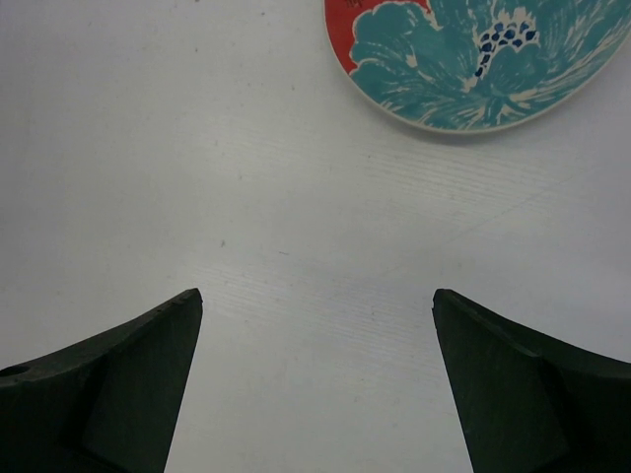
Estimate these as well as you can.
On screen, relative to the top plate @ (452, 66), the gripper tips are lower.
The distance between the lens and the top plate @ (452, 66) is 281 millimetres.
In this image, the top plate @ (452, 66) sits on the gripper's right.
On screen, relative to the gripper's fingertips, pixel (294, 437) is lower.
